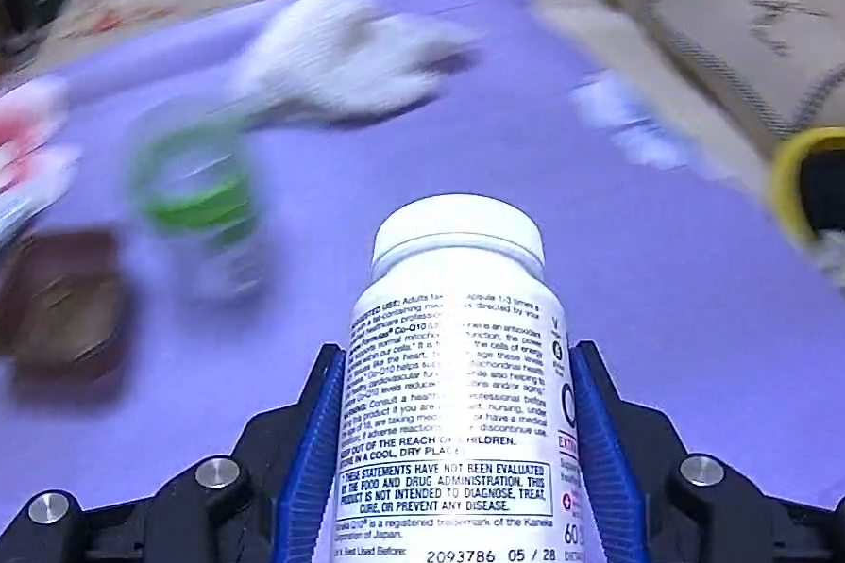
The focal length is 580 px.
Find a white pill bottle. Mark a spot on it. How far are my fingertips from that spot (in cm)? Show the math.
Where the fingertips would meet: at (449, 373), depth ≈ 13.1 cm
White pill bottle: at (457, 488), depth ≈ 7.9 cm
Ahead = object depth − fingertip depth = 7.9 − 13.1 = -5.2 cm
Right of the fingertips ≈ 0.1 cm
Down from the fingertips ≈ 0.4 cm
Distance = √(ahead² + right² + down²) = √((-5.2)² + 0.1² + 0.4²) = 5.2 cm
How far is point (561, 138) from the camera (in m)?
0.305
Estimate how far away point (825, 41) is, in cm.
92.1
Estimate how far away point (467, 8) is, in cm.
38.1
